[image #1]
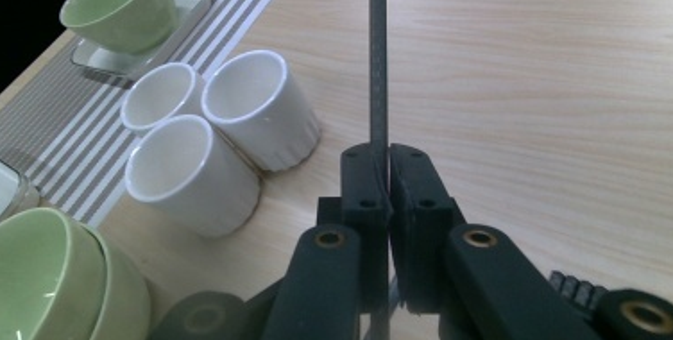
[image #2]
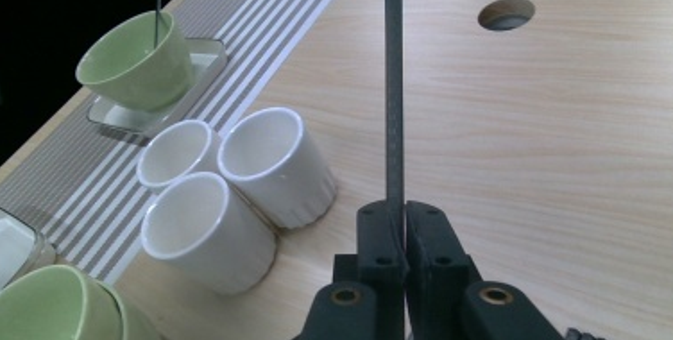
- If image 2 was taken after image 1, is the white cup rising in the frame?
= no
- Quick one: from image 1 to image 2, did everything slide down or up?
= down
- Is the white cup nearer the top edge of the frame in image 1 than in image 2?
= yes
